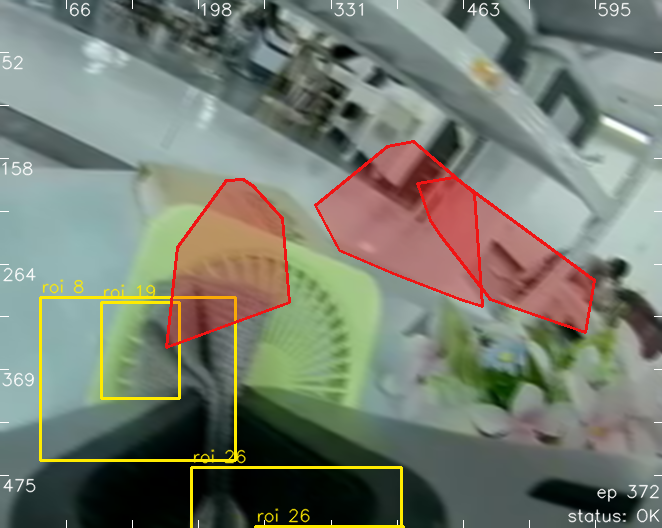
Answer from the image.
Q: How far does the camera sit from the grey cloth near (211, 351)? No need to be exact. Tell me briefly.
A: Approximately 0.10 meters.
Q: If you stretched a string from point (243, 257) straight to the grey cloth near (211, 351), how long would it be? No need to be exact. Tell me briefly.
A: 0.06 meters
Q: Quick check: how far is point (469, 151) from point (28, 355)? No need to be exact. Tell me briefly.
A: Estimated: 1.47 meters.
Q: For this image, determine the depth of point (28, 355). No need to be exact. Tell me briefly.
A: I'd estimate 0.15 meters.
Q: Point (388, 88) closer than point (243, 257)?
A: no
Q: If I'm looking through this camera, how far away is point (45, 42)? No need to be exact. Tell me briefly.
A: I'd say 0.51 meters.
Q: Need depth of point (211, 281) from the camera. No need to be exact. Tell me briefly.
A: Estimated at 0.10 meters.
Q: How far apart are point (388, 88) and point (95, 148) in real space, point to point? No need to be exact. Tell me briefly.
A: Just about 3.41 meters.
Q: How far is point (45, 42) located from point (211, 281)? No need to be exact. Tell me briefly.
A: About 0.88 meters apart.
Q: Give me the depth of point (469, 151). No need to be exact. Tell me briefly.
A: It's about 1.34 meters away.
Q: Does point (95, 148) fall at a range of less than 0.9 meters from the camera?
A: yes
